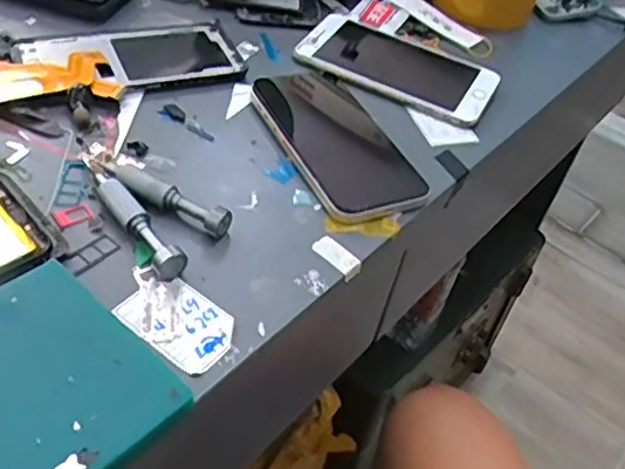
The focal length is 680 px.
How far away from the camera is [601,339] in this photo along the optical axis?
137.6cm

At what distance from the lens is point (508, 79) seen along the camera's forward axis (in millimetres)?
789

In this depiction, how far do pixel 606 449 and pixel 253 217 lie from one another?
1.009m

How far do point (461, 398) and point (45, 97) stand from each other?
0.420 meters

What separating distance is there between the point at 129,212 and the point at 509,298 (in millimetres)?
809

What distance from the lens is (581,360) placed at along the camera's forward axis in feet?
4.327

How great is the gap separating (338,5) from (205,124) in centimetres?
22.6

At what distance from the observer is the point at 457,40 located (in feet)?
2.033

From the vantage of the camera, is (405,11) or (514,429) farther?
(514,429)

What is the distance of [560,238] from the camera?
5.246 ft

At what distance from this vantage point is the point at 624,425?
1.218m

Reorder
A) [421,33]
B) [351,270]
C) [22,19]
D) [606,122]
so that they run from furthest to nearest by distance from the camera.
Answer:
1. [606,122]
2. [421,33]
3. [22,19]
4. [351,270]

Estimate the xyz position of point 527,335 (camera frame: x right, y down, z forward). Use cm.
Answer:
(42.7, 20.2, 135.7)

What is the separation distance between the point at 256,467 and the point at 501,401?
0.619m

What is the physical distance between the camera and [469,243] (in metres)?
1.595

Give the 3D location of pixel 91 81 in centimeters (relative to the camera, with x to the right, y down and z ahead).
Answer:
(-15.2, -10.5, 46.8)

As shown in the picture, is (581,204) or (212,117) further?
(581,204)

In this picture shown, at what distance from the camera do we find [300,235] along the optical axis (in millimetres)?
409

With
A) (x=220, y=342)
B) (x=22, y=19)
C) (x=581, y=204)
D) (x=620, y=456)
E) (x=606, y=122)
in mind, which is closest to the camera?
(x=220, y=342)

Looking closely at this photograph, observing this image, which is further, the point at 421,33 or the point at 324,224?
the point at 421,33

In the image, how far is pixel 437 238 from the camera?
1.598 m

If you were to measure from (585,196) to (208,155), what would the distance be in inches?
61.35

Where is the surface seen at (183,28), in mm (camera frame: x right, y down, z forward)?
(-105, -167, 551)
